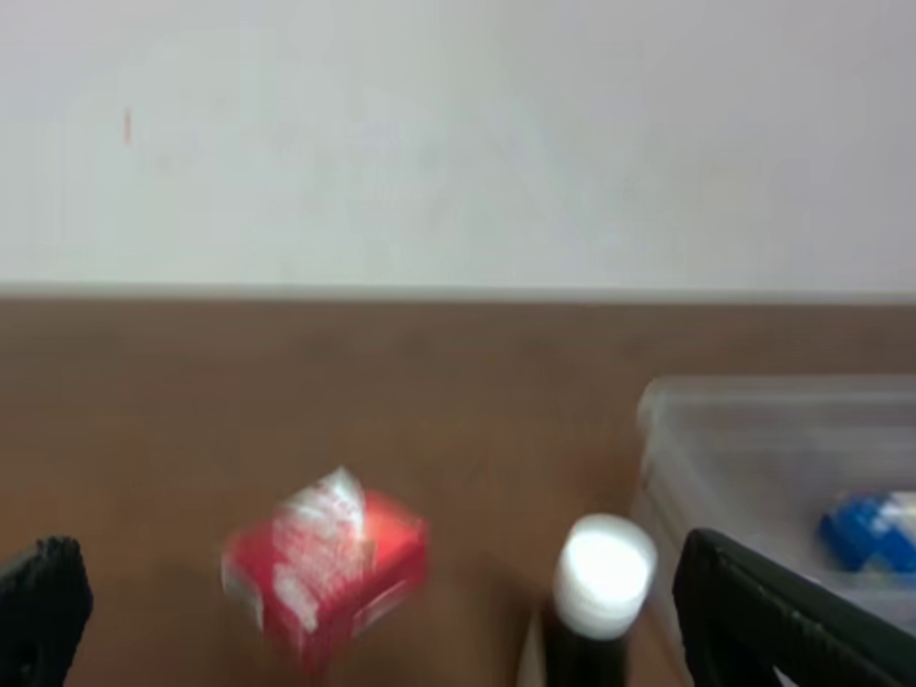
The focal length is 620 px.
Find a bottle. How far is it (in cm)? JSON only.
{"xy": [584, 617], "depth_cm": 21.2}
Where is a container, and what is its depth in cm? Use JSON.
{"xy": [785, 441], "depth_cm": 38.6}
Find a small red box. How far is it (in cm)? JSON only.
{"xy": [321, 565], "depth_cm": 30.6}
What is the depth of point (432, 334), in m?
0.59
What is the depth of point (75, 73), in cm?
56.4
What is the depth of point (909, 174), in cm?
60.3
